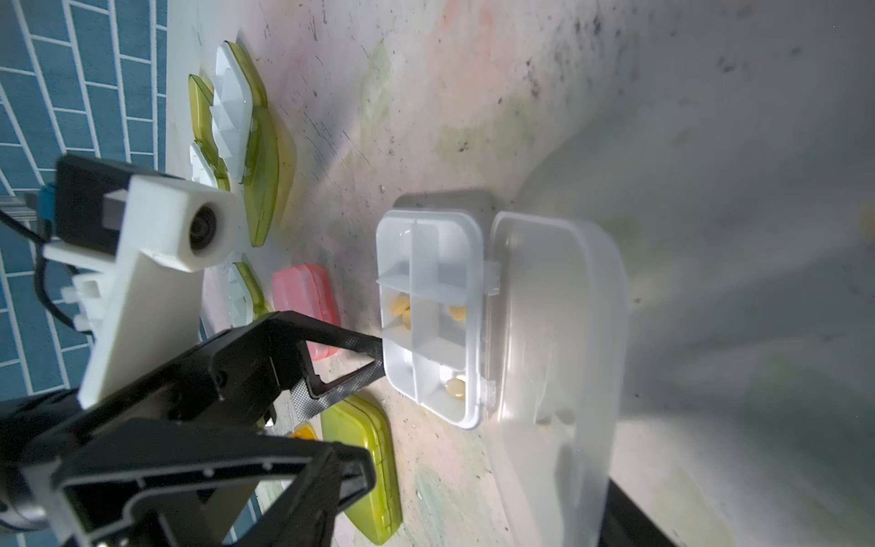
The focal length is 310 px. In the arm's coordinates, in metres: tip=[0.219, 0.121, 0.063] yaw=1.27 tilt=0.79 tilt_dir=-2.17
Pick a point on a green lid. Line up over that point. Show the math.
Green lid: pixel (353, 420)
Going straight down, the gripper lands at: (530, 384)
Error right in the picture ≈ -0.117 m
Error up in the picture ≈ -0.068 m
Picture right, in the arm's axes = (cos(yaw), sin(yaw)) = (cos(1.27), sin(1.27)) = (0.296, 0.955)
Picture up, in the arm's axes = (-sin(yaw), cos(yaw)) = (-0.955, 0.296)
Move = error right × picture right + error up × picture up = -0.117 × (0.296, 0.955) + (-0.068) × (-0.955, 0.296) = (0.030, -0.132) m
Target = tip + move = (0.219, 0.121) + (0.030, -0.132) = (0.249, -0.011) m
Length of the move = √(0.030² + (-0.132)²) = 0.135 m
Already lined up (within 0.02 m)? 0.135 ≥ 0.02, so no
